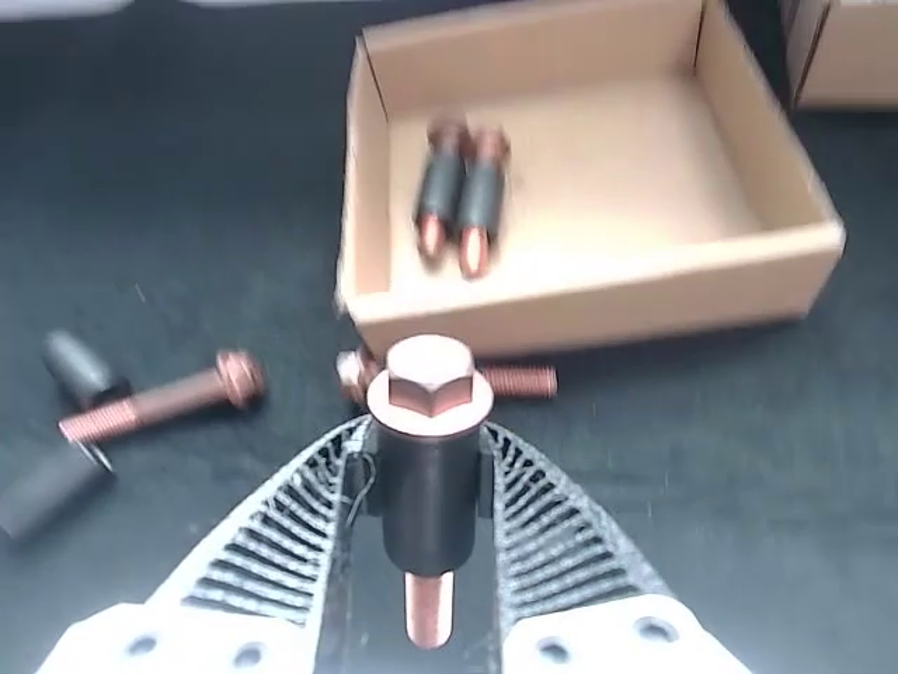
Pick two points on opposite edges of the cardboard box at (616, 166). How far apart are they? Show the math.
Physical size ≈ 16.1 cm
Edges: (345, 199), (799, 145)
Apparent size = sqrt((799 - 345)^2 + (199 - 145)^2) = 457 px
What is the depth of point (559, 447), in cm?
22.4
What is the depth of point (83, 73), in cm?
39.2
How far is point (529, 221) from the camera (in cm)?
26.8
